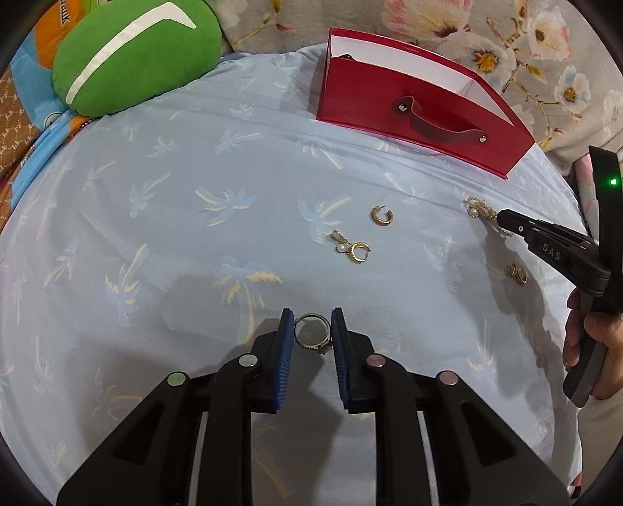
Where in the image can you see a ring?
(312, 331)

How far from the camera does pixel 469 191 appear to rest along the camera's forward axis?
0.239 meters

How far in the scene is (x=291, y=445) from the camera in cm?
9.6

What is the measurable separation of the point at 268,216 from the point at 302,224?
0.026 m

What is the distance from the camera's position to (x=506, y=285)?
17.2 cm

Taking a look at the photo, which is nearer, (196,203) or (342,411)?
(342,411)

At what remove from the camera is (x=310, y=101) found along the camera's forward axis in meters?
0.295

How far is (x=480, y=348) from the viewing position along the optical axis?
13.7 centimetres

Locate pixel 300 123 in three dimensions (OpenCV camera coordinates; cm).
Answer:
(-1.4, -15.4, 25.6)

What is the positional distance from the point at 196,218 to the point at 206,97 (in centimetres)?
24.7

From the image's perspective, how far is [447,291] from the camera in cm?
16.0

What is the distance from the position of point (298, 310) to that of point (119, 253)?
14.1 centimetres

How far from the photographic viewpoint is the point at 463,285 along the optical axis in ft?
0.542

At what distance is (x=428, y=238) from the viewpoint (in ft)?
0.608

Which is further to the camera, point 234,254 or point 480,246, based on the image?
point 480,246

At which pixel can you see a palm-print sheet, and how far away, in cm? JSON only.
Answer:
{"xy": [156, 241], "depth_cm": 14.8}

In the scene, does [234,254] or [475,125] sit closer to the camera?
[234,254]

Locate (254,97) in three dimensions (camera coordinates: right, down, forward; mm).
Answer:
(-82, -222, 285)

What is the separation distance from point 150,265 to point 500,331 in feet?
0.896
